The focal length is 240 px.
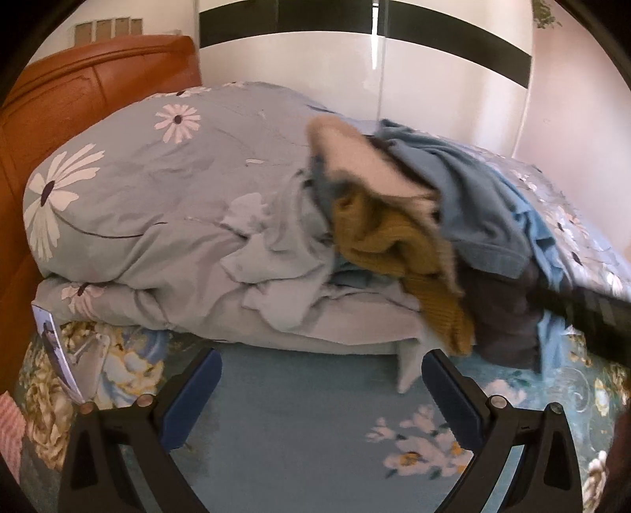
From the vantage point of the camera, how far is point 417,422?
0.755 ft

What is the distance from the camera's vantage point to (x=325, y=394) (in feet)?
0.843

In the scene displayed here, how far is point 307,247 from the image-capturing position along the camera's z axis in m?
0.224

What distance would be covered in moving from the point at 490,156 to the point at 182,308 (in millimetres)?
1273

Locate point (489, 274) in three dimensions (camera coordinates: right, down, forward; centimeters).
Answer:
(19.5, -0.3, 22.9)

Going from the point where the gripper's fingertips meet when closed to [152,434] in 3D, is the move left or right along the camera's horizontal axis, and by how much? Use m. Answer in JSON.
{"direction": "left", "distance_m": 0.049}

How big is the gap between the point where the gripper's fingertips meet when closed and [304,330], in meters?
0.122

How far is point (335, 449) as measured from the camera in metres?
0.214

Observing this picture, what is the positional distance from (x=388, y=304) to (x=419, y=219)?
10.4 centimetres

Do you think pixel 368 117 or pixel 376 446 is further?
pixel 368 117

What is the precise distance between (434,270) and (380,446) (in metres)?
0.206

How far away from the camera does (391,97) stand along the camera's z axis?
41.76 inches

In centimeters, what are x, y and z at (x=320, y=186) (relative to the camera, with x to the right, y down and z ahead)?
(0.1, -8.5, 21.8)

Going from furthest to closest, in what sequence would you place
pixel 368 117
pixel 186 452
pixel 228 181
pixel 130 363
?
pixel 368 117, pixel 228 181, pixel 130 363, pixel 186 452

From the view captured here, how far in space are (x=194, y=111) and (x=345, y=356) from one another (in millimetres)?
669

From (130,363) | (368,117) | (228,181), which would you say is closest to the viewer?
(130,363)

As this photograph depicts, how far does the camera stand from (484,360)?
0.270 meters

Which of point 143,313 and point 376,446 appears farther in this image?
point 143,313

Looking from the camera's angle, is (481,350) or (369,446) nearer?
(369,446)

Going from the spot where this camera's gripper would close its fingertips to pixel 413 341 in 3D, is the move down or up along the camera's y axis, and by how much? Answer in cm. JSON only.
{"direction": "down", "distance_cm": 3.2}

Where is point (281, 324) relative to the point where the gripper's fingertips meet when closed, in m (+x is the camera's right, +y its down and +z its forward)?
(-0.037, 0.012, 0.103)

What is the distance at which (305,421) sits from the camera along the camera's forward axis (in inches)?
9.25

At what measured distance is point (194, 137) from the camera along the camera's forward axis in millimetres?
448

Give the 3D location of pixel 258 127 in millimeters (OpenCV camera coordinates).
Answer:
(-185, -449, 610)

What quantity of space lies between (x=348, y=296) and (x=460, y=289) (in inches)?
5.29

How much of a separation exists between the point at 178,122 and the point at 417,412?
722 millimetres

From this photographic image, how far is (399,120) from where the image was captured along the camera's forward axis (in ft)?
3.822
